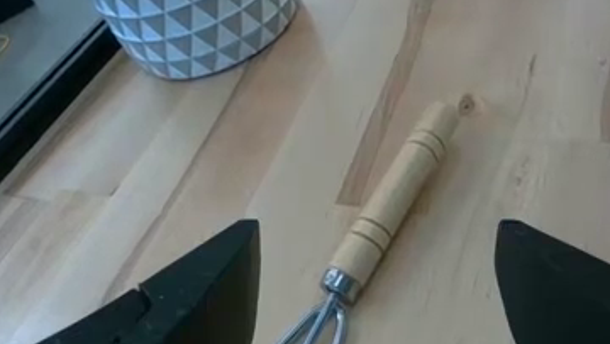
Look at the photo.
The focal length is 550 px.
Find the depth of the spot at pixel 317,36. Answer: Around 35.2 cm.
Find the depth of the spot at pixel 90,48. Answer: Around 41.4 cm.
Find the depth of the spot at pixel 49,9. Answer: Around 303.9 cm.
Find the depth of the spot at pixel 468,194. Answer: Around 23.3 cm.
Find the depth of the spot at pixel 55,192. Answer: Around 32.8 cm.
